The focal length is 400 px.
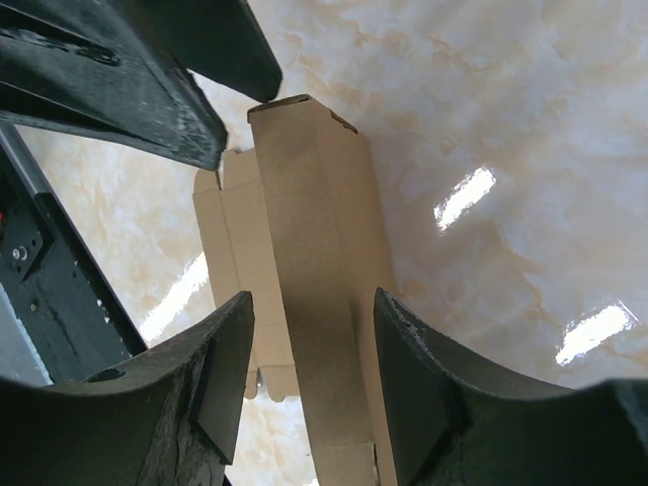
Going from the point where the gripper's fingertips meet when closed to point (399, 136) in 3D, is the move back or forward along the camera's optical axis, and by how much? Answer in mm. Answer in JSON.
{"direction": "forward", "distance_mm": 61}

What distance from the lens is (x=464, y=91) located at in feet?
0.632

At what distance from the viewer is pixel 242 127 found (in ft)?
0.838

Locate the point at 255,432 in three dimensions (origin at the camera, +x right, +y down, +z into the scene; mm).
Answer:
(-48, 132, 279)

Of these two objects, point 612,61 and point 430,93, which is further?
point 430,93

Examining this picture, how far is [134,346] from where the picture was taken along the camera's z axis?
333 millimetres

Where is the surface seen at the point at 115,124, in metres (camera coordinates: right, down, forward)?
(-0.060, -0.035, 0.113)

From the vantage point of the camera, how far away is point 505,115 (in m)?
0.186

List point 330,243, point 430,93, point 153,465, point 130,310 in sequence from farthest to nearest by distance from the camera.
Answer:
point 130,310
point 430,93
point 330,243
point 153,465

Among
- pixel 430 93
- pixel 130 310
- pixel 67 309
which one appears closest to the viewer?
pixel 430 93

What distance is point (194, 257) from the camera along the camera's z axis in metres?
0.288

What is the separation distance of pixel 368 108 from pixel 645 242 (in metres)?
0.143

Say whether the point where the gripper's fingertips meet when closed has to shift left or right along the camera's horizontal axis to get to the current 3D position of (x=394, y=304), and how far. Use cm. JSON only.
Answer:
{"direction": "right", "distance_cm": 2.6}

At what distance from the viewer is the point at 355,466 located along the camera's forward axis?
0.483 feet

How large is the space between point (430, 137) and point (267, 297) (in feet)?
0.460

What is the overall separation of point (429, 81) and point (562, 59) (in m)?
0.058

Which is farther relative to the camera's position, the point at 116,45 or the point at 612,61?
the point at 612,61

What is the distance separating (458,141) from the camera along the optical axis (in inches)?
7.73

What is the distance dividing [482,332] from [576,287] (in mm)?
48

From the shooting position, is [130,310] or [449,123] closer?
[449,123]

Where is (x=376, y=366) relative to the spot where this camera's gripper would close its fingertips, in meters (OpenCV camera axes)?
(0.024, 0.027, 0.009)

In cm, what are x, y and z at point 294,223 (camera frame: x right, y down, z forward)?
(-1.1, -0.8, 14.3)

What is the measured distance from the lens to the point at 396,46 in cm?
20.5

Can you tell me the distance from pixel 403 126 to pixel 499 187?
5.8cm

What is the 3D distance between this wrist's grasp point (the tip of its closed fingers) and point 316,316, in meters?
0.007

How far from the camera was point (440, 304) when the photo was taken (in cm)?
20.9
